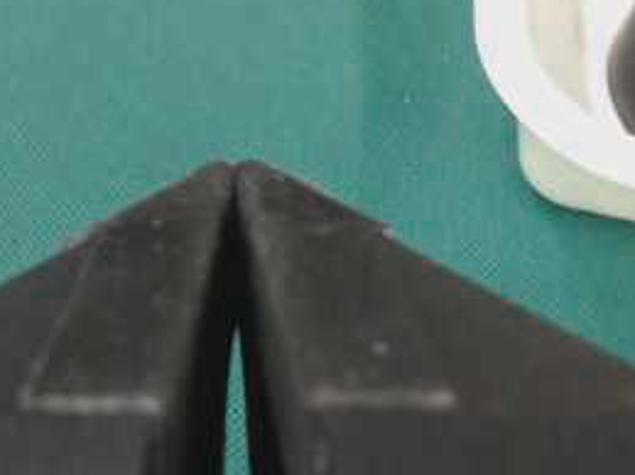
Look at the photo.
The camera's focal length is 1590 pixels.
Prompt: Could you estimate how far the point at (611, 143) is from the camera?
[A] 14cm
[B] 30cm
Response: B

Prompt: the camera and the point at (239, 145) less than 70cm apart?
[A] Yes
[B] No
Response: A

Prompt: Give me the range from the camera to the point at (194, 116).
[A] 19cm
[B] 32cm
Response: B

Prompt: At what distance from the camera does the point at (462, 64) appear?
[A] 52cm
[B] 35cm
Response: B

